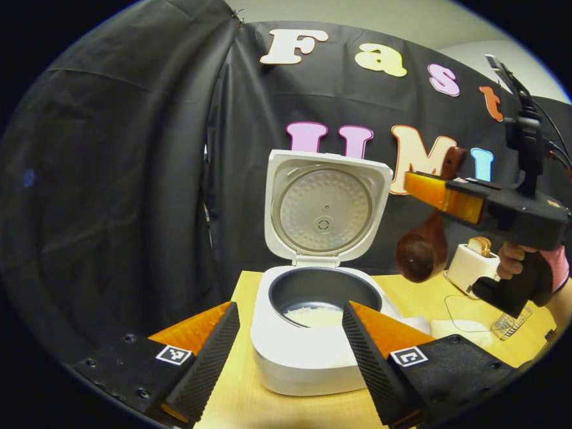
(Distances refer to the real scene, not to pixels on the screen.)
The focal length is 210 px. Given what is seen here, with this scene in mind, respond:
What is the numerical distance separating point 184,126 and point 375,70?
2.460 ft

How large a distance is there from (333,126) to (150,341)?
0.77 meters

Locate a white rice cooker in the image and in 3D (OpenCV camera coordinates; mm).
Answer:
(304, 361), at (16, 160, 151)

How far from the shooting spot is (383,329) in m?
0.09

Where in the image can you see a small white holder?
(468, 267)

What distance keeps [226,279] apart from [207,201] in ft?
1.10

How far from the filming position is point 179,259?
58.1 centimetres

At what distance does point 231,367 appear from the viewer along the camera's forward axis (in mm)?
265

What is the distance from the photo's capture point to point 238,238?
2.292ft

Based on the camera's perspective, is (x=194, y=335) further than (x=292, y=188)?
No

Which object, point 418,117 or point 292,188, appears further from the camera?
point 418,117

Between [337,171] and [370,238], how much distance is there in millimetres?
170

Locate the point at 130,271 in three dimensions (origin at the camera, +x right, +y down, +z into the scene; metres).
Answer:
(-0.411, 0.167, 0.413)

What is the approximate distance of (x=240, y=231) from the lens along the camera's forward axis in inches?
27.52

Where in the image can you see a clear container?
(472,312)

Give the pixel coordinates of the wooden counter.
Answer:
[258,407]

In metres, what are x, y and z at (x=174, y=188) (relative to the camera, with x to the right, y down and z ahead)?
(-0.328, -0.088, 0.544)

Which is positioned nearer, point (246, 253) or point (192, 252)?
point (192, 252)

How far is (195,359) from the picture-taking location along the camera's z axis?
64 millimetres

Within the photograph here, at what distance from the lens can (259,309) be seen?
263 mm

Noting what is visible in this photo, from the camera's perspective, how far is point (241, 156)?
657 mm
